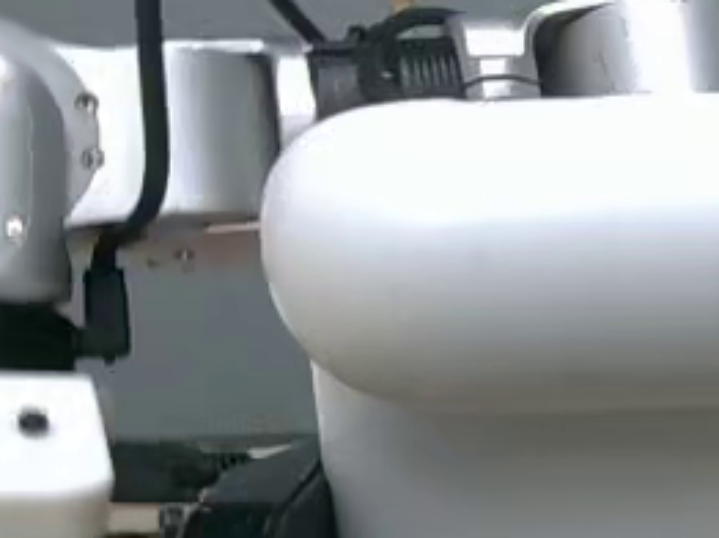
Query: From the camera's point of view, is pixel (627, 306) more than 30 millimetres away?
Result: Yes.
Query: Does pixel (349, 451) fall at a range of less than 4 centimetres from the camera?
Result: No.
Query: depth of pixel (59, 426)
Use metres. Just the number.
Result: 0.254
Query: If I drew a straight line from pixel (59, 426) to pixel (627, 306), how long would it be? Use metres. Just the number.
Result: 0.206
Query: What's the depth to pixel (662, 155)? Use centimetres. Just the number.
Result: 7.0
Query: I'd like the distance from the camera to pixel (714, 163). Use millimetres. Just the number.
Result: 69
